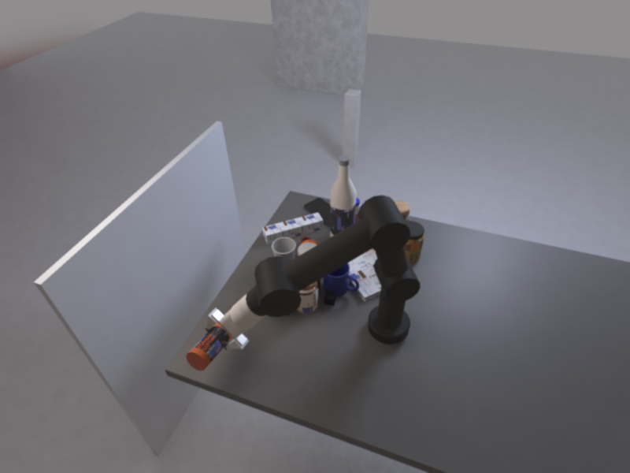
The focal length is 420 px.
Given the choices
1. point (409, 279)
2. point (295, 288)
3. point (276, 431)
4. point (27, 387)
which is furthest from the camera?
point (27, 387)

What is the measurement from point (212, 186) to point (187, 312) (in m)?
0.47

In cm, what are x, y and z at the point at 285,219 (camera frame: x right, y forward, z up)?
(-10.1, 144.7, 5.8)

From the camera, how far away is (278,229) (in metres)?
1.35

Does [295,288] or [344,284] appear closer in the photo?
[295,288]

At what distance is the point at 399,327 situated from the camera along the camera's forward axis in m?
1.07

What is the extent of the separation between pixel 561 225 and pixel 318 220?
6.061 feet

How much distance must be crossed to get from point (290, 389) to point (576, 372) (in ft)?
2.22

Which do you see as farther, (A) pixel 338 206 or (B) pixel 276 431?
(B) pixel 276 431

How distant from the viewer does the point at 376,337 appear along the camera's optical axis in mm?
1076

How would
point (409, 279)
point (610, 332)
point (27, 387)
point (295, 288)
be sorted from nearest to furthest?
point (295, 288) → point (409, 279) → point (610, 332) → point (27, 387)

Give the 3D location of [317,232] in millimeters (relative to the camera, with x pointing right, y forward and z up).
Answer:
(9, 1393, 12)

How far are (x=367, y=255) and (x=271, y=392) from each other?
1.643 ft

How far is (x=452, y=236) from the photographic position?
4.490 feet

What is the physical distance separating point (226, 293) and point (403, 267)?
539 millimetres

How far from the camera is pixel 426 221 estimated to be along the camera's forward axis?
56.14 inches

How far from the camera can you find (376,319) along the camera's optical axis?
1089 mm

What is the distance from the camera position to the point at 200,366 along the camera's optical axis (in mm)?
933

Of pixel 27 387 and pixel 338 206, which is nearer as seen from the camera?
pixel 338 206

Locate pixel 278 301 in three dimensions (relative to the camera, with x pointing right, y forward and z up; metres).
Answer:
(-0.070, 0.805, -0.123)

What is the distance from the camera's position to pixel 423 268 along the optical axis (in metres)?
1.27

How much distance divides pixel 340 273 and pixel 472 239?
0.46 m

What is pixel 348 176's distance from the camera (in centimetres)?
119.8
